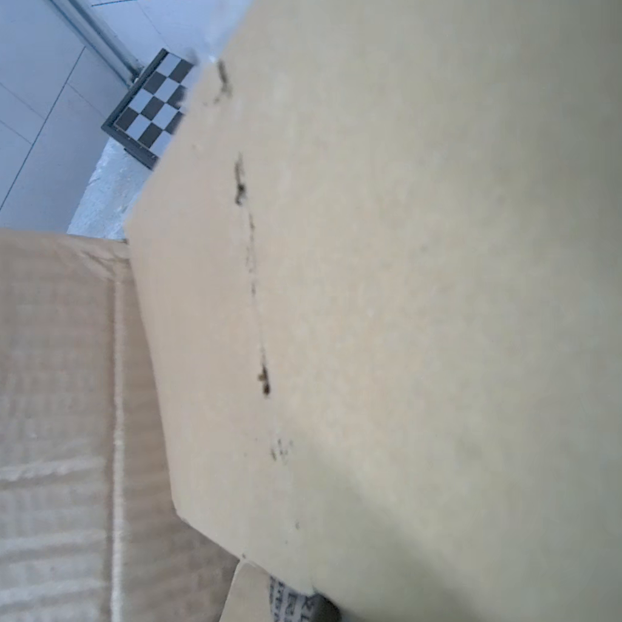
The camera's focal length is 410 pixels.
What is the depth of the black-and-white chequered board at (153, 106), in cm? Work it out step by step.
Physical size ≈ 12.6 cm
Endpoints: (126, 149), (185, 60)
Apparent size = √((185 - 126)² + (149 - 60)²) = 107 px
Distance from the camera = focal length × physical size / apparent size = 410 × 12.6 / 107 = 48.3 cm
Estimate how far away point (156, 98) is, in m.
0.496
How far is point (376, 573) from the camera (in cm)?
6.8
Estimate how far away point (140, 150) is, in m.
0.479
